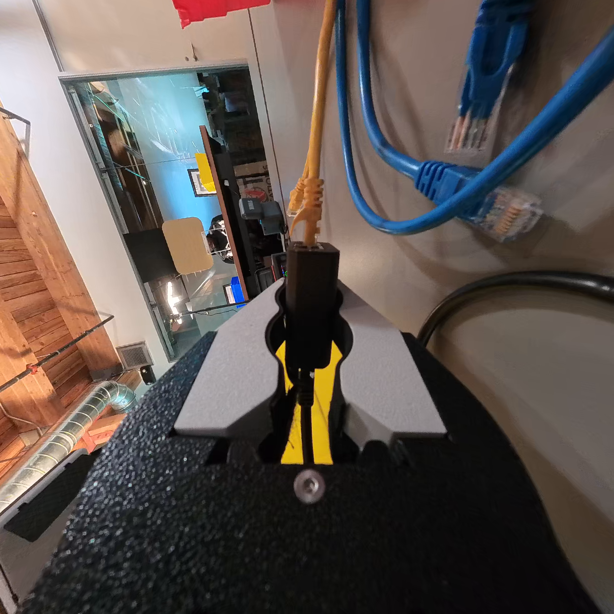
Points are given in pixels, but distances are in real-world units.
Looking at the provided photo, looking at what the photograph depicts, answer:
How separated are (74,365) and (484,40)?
15.846 feet

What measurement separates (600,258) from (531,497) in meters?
0.06

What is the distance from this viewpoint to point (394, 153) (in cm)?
11.1

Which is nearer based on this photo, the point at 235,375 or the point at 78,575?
the point at 78,575

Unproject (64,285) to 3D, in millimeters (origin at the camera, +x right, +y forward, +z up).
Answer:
(-3217, 3421, 282)

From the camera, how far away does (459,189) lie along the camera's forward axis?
82 mm

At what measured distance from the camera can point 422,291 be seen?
13.7 centimetres

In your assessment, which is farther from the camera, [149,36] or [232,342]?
[149,36]

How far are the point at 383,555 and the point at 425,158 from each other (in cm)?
13.3

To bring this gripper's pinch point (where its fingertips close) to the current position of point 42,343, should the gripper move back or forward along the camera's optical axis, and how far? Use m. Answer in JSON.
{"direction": "forward", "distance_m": 2.965}

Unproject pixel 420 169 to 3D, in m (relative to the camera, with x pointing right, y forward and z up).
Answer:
(0.041, 0.094, 0.050)

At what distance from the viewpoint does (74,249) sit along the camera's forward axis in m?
3.40

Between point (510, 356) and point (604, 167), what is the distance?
6.1cm

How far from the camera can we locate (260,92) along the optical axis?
51.3 centimetres

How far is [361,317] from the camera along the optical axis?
0.10 meters

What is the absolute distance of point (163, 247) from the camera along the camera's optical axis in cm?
160.7

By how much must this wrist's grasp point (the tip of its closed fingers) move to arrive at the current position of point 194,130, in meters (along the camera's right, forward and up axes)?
(-1.488, 3.247, 2.308)

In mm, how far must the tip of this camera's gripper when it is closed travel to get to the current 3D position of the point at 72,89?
4717

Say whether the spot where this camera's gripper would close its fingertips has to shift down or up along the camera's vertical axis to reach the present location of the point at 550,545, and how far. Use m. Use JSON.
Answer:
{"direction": "down", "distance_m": 0.058}

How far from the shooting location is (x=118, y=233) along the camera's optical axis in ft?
11.33

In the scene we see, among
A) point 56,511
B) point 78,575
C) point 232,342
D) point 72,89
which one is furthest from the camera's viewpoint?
point 72,89

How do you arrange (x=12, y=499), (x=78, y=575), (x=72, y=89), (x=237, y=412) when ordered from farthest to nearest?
1. (x=72, y=89)
2. (x=12, y=499)
3. (x=237, y=412)
4. (x=78, y=575)

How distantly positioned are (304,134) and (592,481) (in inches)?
13.08

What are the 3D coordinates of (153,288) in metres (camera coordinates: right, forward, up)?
(-2.314, 3.887, 0.273)

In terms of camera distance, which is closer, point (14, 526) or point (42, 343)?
point (14, 526)

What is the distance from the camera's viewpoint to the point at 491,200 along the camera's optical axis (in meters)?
0.08

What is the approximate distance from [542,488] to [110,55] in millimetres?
4790
